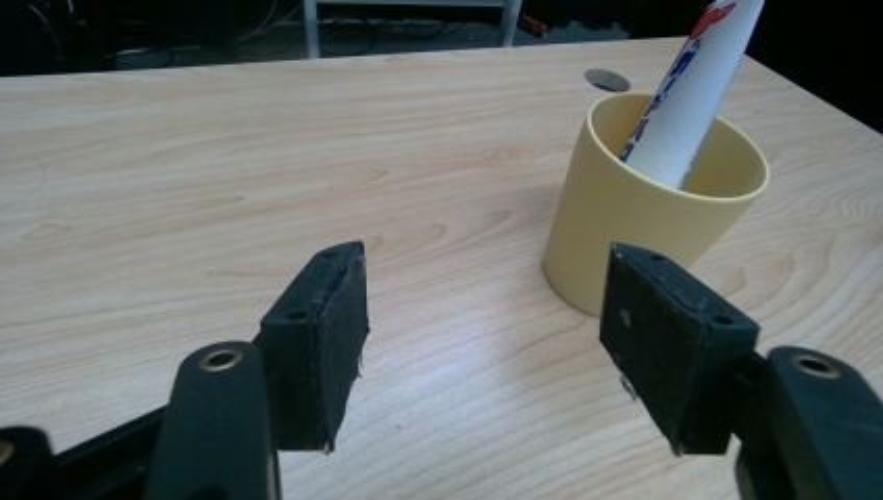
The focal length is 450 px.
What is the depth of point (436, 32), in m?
2.03
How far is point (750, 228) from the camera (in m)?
0.34
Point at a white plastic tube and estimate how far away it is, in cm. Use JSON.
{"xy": [663, 144], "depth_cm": 21.1}
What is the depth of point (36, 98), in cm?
32.5
